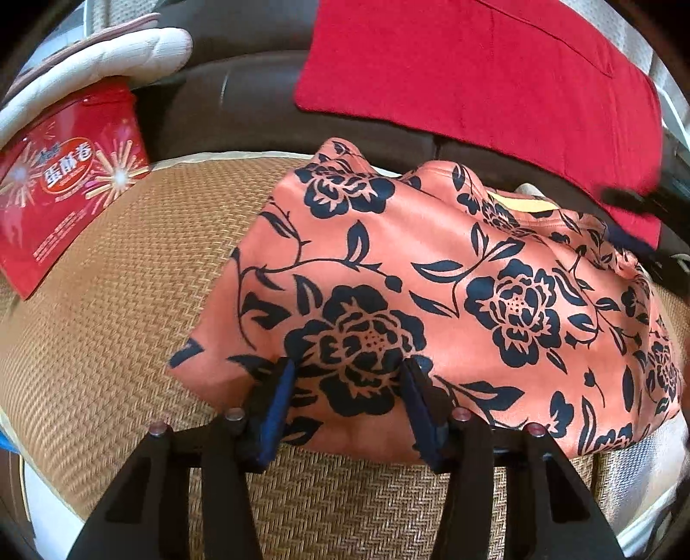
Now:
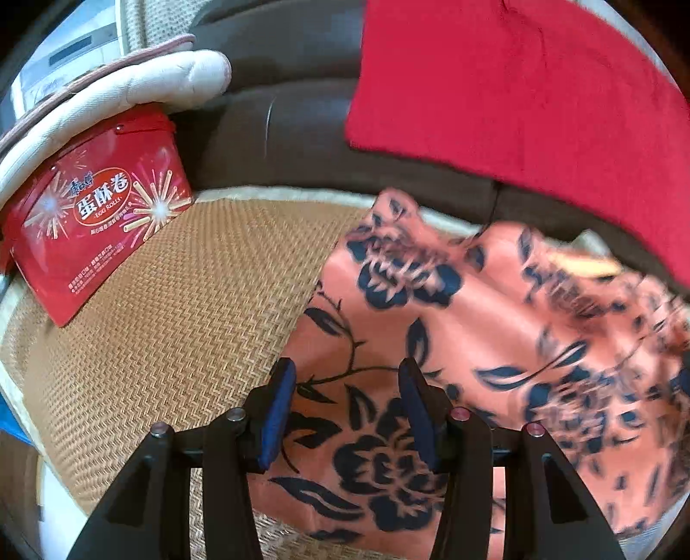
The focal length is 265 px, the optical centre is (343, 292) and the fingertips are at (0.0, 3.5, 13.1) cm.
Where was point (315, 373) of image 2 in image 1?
[268, 263]
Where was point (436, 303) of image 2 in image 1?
[373, 210]
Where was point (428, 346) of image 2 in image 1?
[367, 244]
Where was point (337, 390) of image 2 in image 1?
[286, 279]
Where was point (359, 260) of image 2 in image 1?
[305, 181]
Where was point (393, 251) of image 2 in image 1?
[335, 175]
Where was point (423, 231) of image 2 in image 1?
[362, 167]
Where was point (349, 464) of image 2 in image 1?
[299, 349]
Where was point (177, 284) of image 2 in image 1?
[137, 234]
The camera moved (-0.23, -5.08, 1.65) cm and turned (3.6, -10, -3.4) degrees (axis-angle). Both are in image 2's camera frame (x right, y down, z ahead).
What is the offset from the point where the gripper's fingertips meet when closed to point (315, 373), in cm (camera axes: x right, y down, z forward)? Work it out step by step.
Same point in image 1: (268, 263)
Lens distortion: small
Without the rotation = (268, 263) rotated by (-3.6, 10, 3.4) degrees = (318, 278)
Parallax in y = 278 - 373 = -95 px
Pixels from centre = 278 - 292 = -14 px
Depth = (focal length · move down - pixels from centre · move ahead) / parallax = (265 · (-5.08) - (-14) · 1.65) / (-95) = (-1346.2 - (-23.1)) / (-95) = -1323.1 / (-95) = 13.9 cm
Right of the camera = (x - centre x) · depth / focal length = (315 - 343) · 13.9 / 265 = -1.5 cm
Down from the camera = (y - centre y) · depth / focal length = (373 - 292) · 13.9 / 265 = 4.2 cm
Offset = (right, down, depth) - fingertips = (-1.5, 4.2, 13.9) - (0.0, 3.5, 13.1) = (-1.5, 0.7, 0.8) cm
Would closing now pinch that exact spot? maybe
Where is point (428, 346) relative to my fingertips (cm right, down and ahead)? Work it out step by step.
Same point in image 1: (367, 244)
Lens distortion: small
Without the rotation = (367, 244) rotated by (-3.6, 10, 3.4) degrees = (417, 263)
Parallax in y = 263 - 346 = -83 px
Pixels from centre = 263 - 292 = -29 px
Depth = (focal length · move down - pixels from centre · move ahead) / parallax = (265 · (-5.08) - (-29) · 1.65) / (-83) = (-1346.2 - (-47.85)) / (-83) = -1298.35 / (-83) = 15.6 cm
Right of the camera ≈ 5.3 cm
Down from the camera ≈ 3.4 cm
Offset = (right, down, depth) - fingertips = (5.3, 3.4, 15.6) - (0.0, 3.5, 13.1) = (5.3, -0.1, 2.5) cm
Would closing now pinch that exact spot? no
